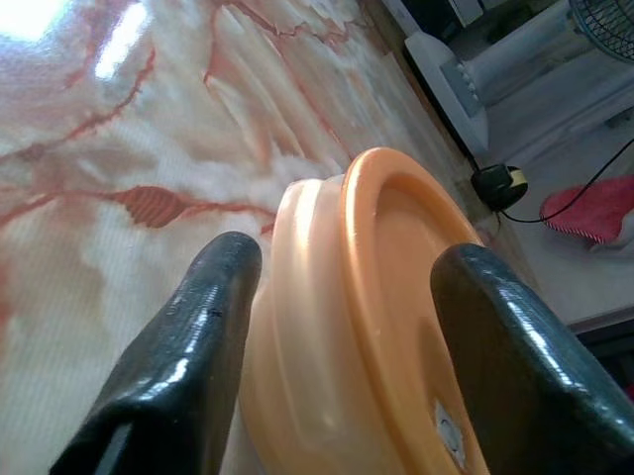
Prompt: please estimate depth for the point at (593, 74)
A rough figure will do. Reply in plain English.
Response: I'd say 0.79 meters.

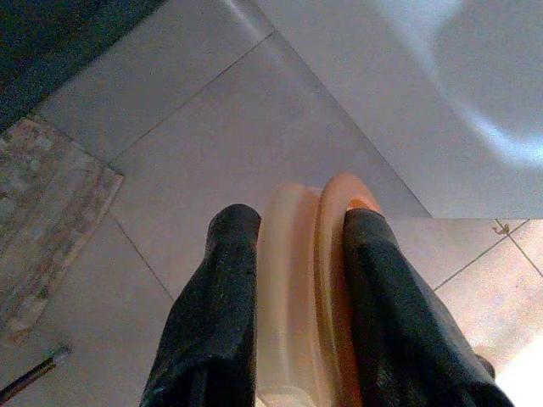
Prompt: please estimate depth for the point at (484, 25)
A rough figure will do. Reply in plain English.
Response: I'd say 0.24 meters.

